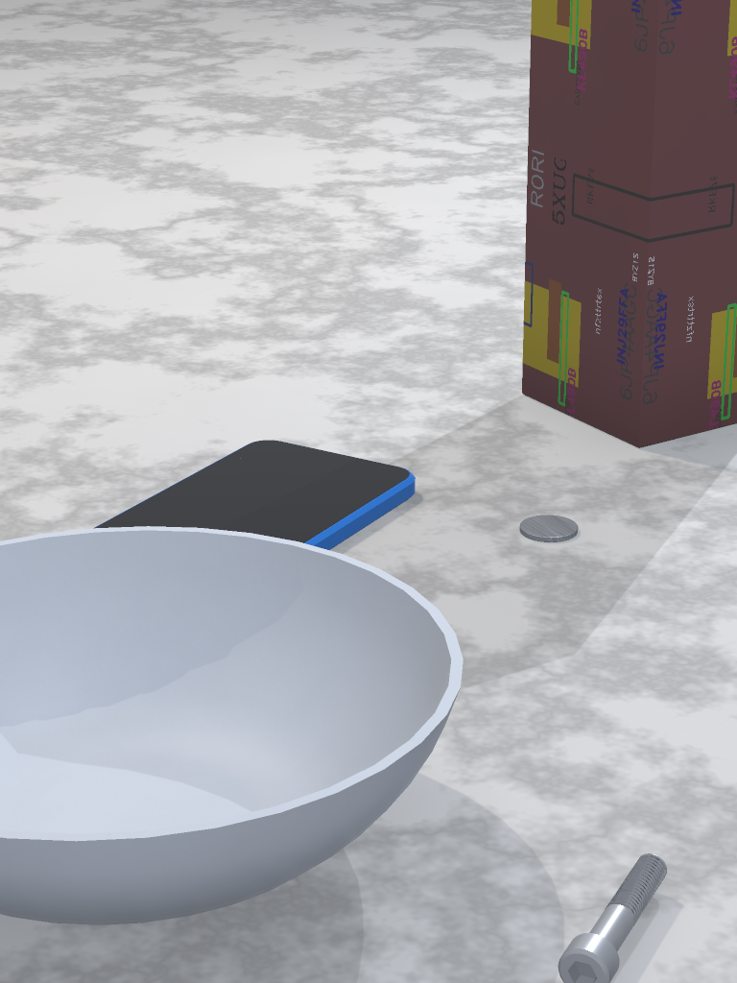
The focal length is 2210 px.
Prompt: What's the camera's distance to the bolt at x=612, y=925?
Response: approximately 515 mm

Prompt: What's the camera's distance to the point at x=293, y=849?
Response: approximately 497 mm

Prompt: What's the camera's distance to the coin at x=549, y=528?
Response: approximately 755 mm

Prompt: What's the camera's distance to the point at x=223, y=481?
Response: approximately 779 mm

Prompt: What's the camera's distance to the point at x=90, y=45?
Response: approximately 1587 mm

